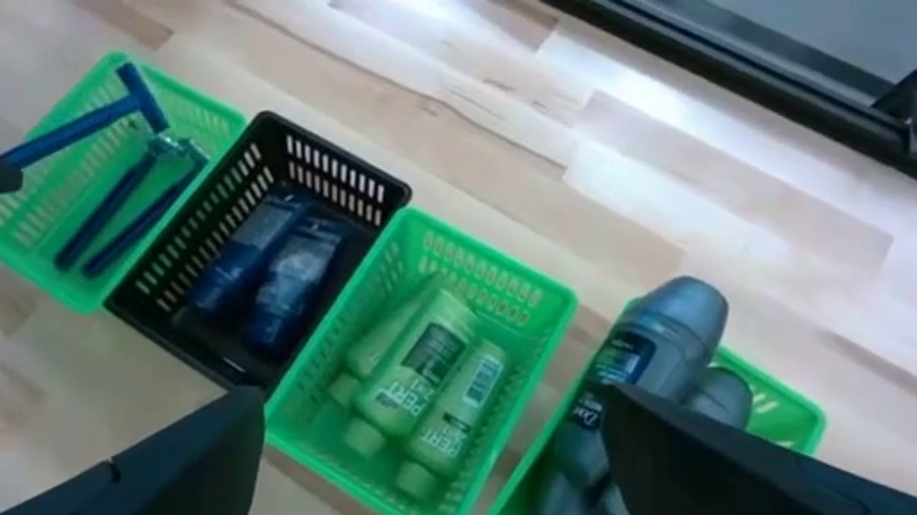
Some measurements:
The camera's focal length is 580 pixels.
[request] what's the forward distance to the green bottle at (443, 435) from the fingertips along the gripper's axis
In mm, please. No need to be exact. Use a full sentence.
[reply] The forward offset of the green bottle at (443, 435) from the gripper's fingertips along the gripper's axis is 180 mm.
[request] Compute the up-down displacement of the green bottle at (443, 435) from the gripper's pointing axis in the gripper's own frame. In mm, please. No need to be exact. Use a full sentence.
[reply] Viewed through the wrist-mounted camera, the green bottle at (443, 435) is displaced vertically from the gripper's boresight by 116 mm down.
